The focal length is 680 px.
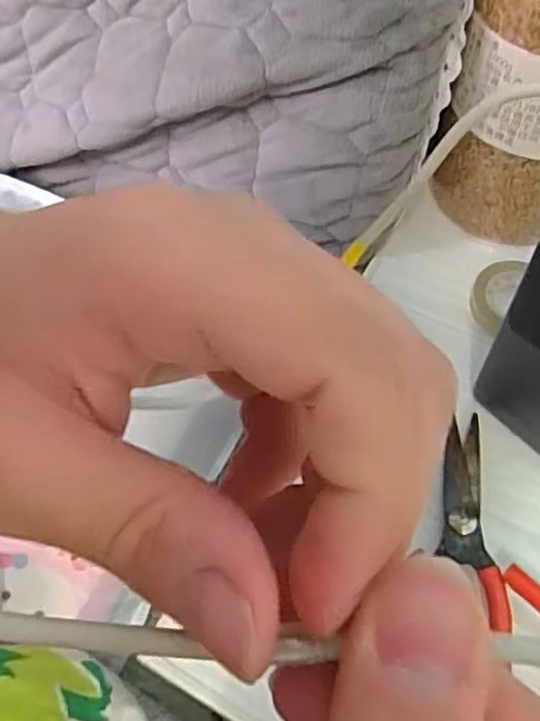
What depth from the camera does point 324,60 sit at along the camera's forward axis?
31.2 cm

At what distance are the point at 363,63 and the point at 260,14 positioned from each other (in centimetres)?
5.4

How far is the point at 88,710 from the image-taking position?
34.8 cm

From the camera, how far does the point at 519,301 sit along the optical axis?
276 mm

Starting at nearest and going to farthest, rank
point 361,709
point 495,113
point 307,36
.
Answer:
point 361,709, point 307,36, point 495,113

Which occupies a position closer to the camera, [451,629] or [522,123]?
[451,629]

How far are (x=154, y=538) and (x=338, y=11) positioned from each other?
0.260 meters

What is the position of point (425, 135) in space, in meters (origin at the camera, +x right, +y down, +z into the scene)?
(0.085, -0.122, 0.356)

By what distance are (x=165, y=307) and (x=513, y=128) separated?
0.291m

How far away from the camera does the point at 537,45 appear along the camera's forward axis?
291 millimetres

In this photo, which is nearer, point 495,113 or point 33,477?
point 33,477

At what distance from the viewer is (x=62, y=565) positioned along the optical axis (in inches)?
15.46

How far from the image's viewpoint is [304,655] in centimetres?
11.6

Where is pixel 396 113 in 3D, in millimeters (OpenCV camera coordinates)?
(64, -124, 329)

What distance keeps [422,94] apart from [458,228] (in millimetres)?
108

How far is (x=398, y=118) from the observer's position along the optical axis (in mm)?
330

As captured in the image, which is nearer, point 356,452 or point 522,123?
point 356,452

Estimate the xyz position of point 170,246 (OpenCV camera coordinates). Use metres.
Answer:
(-0.015, -0.018, 0.105)

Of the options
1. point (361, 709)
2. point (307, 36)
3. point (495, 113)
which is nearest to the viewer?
point (361, 709)

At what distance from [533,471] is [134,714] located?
224 millimetres

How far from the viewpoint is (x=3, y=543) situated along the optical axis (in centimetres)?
38.9

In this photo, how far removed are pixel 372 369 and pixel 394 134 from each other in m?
0.268

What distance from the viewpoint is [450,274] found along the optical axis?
1.299ft
